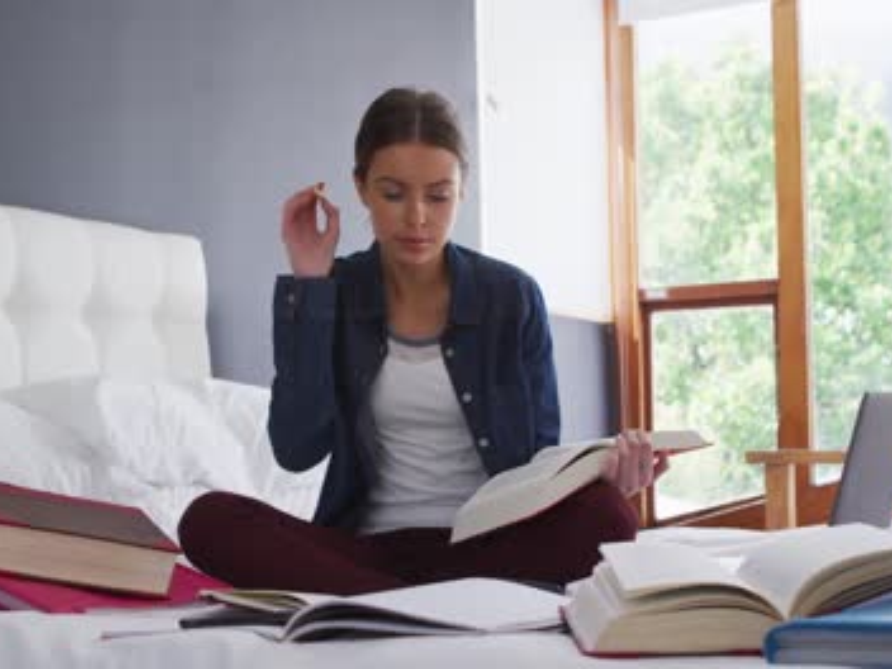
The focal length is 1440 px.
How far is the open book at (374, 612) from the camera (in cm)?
115.7
